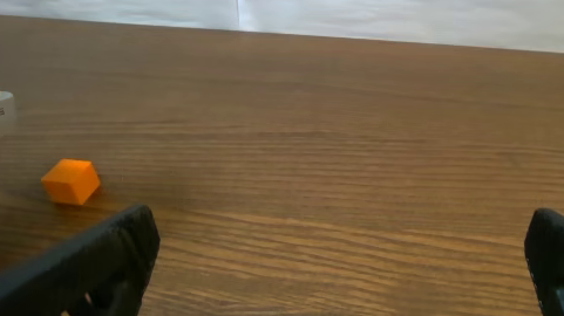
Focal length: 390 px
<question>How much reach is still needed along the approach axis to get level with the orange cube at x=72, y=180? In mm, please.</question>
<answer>168 mm along the approach axis.</answer>
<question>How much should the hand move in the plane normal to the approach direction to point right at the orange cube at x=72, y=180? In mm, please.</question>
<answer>Shift 221 mm left and 123 mm down.</answer>
